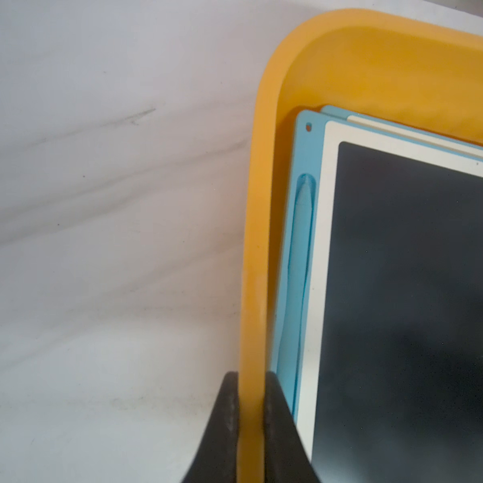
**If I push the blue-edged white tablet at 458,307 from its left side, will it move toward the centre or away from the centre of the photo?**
away from the centre

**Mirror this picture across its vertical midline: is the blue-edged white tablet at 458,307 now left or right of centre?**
left

